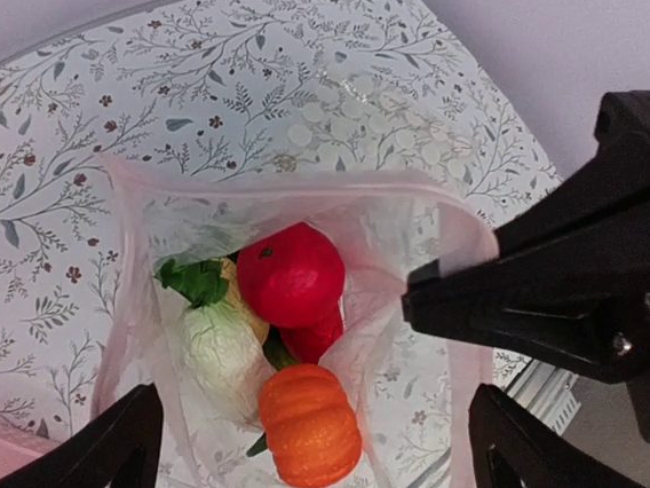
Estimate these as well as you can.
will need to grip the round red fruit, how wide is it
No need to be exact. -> Somewhere near 0.07 meters.
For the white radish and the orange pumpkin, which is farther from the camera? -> I'd go with the white radish.
